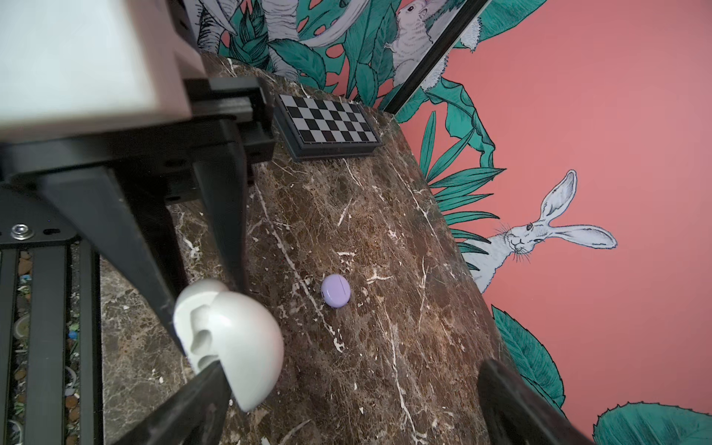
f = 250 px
From the viewpoint, pixel (266,32) is farther than pixel (516,420) by approximately 18 in.
From the viewpoint, pixel (428,335) is farther than the white case at (231,346) by approximately 15 in.
From the viewpoint, pixel (556,399) is farther than pixel (168,256) by approximately 19 in.
